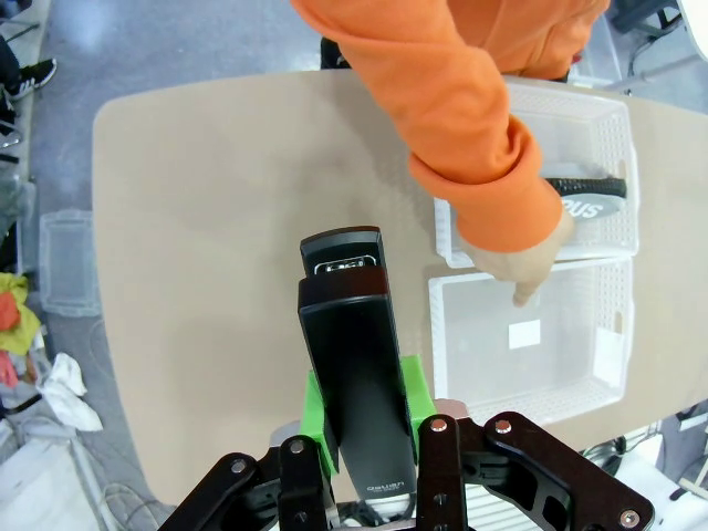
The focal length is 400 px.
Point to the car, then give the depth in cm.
Can't see any car

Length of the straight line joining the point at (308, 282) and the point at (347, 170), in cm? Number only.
38

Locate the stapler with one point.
(343, 332)

